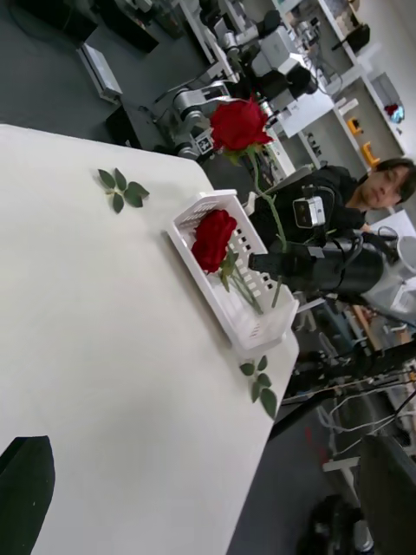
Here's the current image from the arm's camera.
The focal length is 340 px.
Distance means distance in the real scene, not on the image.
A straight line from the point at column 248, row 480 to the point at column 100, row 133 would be 2.18 meters long.
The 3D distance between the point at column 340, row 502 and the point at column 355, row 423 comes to 1.29 meters.
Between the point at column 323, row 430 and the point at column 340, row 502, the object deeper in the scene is the point at column 323, row 430.
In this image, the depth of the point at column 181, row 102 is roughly 2.30 meters.
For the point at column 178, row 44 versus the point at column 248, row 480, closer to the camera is the point at column 248, row 480.
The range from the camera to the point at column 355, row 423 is 3.30 meters.
